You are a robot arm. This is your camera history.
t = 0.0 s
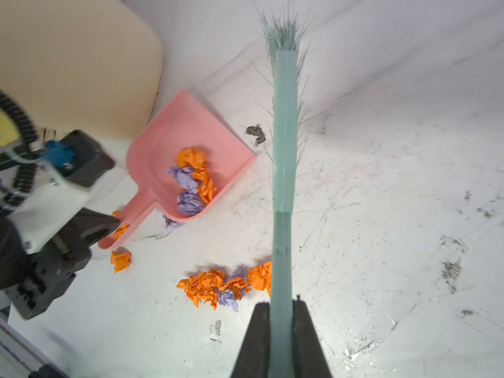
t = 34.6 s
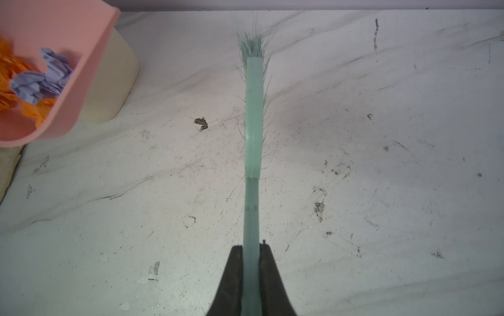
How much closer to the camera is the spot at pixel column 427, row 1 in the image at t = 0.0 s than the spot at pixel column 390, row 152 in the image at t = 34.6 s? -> 5.7 cm.
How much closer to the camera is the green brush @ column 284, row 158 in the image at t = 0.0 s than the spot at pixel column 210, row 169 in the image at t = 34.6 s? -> 22.6 cm.
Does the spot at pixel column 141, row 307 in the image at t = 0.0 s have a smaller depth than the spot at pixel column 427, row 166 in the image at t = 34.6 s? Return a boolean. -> False
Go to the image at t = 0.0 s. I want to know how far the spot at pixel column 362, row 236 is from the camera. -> 24.7 cm.
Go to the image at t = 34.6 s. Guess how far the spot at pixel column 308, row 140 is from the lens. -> 30.6 cm.
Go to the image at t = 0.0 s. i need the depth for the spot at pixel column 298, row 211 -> 28.2 cm.
